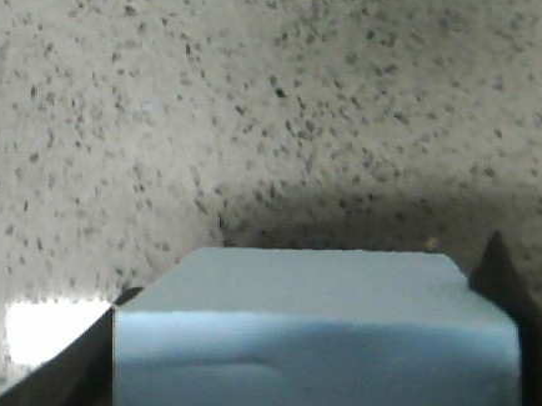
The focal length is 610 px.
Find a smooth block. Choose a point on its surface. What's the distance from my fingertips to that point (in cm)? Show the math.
Where the fingertips would meet: pixel (314, 331), depth ~ 11.7 cm
Smooth block: pixel (267, 364), depth ~ 9.1 cm
Forward = object depth - fingertip depth = 9.1 - 11.7 = -2.6 cm
Right of the fingertips ~ -0.7 cm
Down from the fingertips ~ -0.2 cm
Total distance = sqrt(forward**2 + right**2 + down**2) = sqrt((-2.6)**2 + (-0.7)**2 + (-0.2)**2) = 2.7 cm
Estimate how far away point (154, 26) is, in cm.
16.2
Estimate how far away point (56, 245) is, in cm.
15.9
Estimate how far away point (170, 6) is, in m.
0.162
